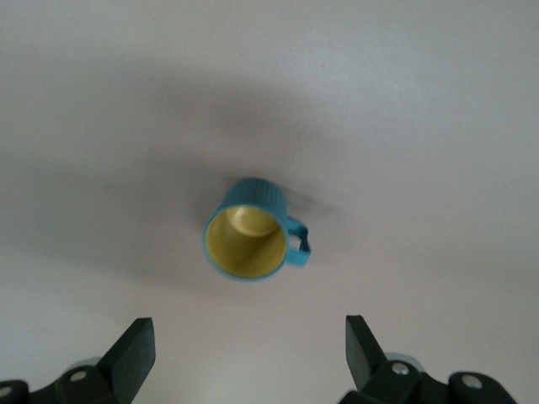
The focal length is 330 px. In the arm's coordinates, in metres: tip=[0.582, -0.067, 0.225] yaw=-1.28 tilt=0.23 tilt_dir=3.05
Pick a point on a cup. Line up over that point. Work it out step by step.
Cup: pixel (246, 237)
Going straight down, the gripper lands at: (273, 208)
Offset right in the picture ≈ -0.037 m
Offset up in the picture ≈ -0.059 m
Picture right, in the arm's axes = (cos(yaw), sin(yaw)) = (cos(-1.28), sin(-1.28)) = (0.287, -0.958)
Picture up, in the arm's axes = (-sin(yaw), cos(yaw)) = (0.958, 0.287)
Move = offset right * picture right + offset up * picture up = -0.037 * (0.287, -0.958) + (-0.059) * (0.958, 0.287) = (-0.067, 0.019) m
Goal = tip + move = (0.582, -0.067) + (-0.067, 0.019) = (0.515, -0.048) m
Distance to move = sqrt((-0.067)^2 + 0.019^2) = 0.070 m
Lined up before the move (within 0.02 m)? 0.070 >= 0.02, so no
